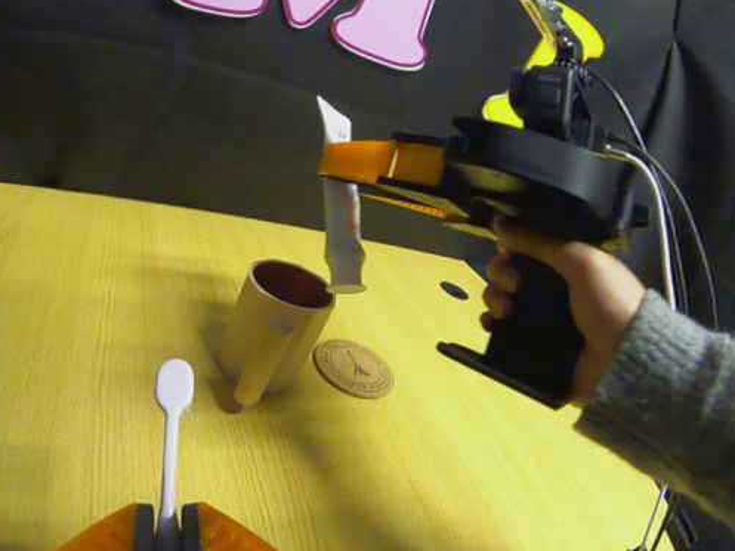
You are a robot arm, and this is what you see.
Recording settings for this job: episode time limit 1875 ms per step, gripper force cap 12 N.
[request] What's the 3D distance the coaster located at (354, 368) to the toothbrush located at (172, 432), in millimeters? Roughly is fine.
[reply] ~344mm.
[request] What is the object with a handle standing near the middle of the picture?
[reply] It is a mug.
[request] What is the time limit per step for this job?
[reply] The time limit is 1875 ms per step.
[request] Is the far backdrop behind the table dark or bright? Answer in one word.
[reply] Dark
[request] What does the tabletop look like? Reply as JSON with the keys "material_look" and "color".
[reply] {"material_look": "wood grain", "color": "yellow"}
